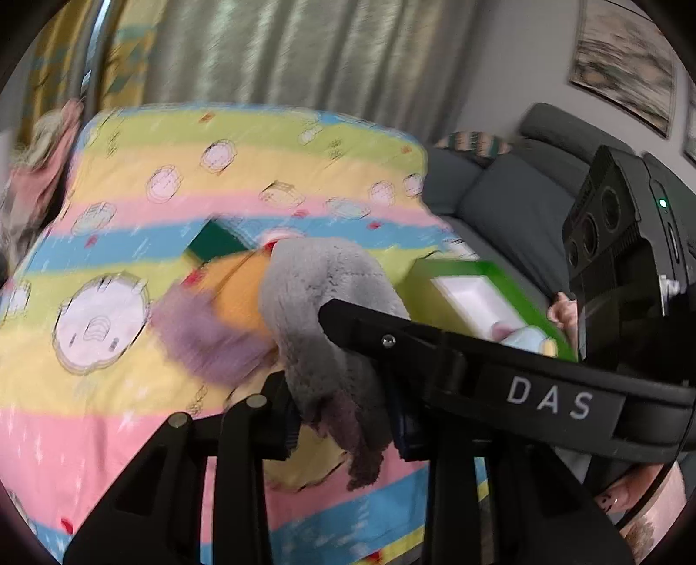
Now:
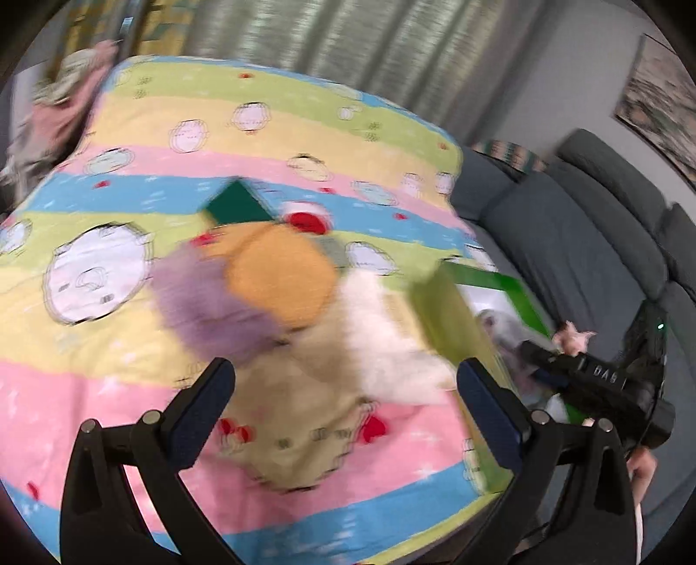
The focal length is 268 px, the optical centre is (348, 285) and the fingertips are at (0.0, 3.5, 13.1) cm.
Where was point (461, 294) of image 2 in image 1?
[437, 287]
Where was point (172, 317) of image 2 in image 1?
[174, 351]
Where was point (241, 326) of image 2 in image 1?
[234, 347]
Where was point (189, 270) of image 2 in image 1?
[183, 307]
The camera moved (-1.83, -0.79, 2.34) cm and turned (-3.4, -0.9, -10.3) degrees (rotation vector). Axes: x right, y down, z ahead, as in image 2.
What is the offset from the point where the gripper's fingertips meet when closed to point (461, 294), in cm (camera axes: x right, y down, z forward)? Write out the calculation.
Same point in image 1: (437, 287)
Lens distortion: too large to triangulate
Estimated depth ≈ 26.8 cm
Right of the camera ≈ 12.0 cm
Down from the camera ≈ 1.0 cm
Offset = (right, down, depth) − fingertips = (12.0, 1.0, 26.8) − (0.0, 3.5, 13.1) = (12.0, -2.5, 13.7) cm
Between the fingers? no
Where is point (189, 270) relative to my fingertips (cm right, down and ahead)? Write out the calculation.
Same point in image 1: (183, 307)
Lens distortion: too large to triangulate
Estimated depth ≈ 15.9 cm
Right of the camera ≈ -10.9 cm
Down from the camera ≈ -1.0 cm
Offset = (right, down, depth) − fingertips = (-10.9, -1.0, 15.9) − (0.0, 3.5, 13.1) = (-10.9, -4.5, 2.8) cm
Between the fingers? no
